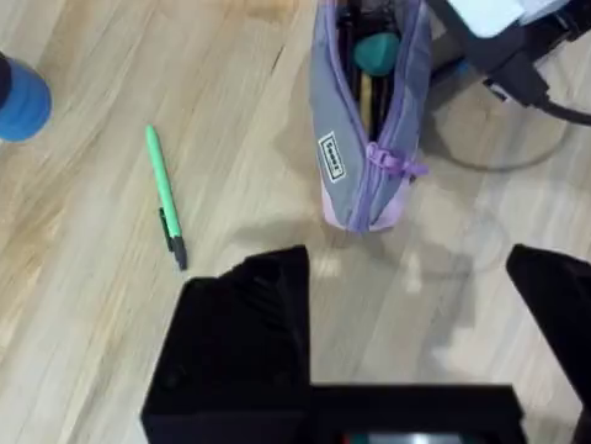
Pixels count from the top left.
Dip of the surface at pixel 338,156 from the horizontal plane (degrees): 58°
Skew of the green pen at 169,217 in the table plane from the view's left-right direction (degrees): 74°
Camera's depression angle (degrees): 83°
